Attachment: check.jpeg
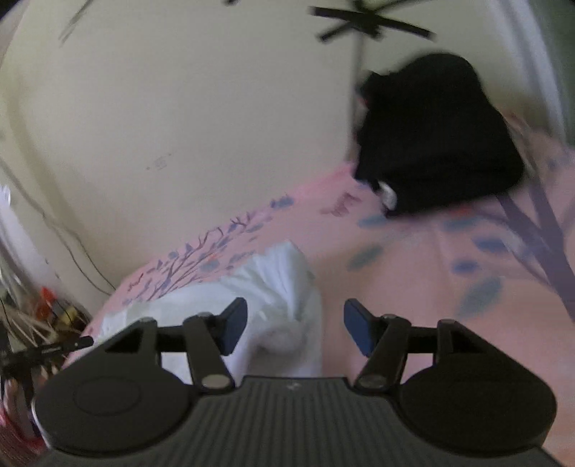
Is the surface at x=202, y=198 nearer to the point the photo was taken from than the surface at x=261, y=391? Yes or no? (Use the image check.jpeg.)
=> No.
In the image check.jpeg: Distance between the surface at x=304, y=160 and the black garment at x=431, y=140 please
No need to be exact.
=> About 11 inches.
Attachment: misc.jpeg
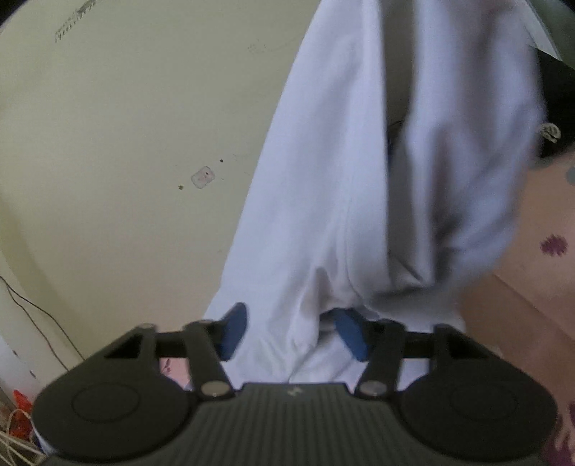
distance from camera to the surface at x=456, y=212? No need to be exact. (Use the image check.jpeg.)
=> About 10 inches.
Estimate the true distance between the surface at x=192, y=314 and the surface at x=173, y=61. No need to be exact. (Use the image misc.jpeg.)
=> About 17 inches.
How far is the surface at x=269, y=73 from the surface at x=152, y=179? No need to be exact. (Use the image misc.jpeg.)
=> About 10 inches.
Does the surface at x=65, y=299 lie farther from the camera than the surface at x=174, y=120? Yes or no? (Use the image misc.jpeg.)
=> Yes.
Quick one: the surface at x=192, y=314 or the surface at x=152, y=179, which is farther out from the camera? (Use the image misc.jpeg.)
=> The surface at x=192, y=314.
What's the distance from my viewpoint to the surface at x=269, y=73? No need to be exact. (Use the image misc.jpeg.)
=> About 13 inches.
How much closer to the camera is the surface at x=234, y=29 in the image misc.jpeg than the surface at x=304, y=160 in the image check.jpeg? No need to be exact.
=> 7 inches.
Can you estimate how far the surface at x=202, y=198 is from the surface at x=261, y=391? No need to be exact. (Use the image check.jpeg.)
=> About 22 inches.
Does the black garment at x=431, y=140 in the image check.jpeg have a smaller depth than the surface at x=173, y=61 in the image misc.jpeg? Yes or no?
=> Yes.
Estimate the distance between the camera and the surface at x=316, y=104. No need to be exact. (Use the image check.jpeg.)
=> About 16 inches.
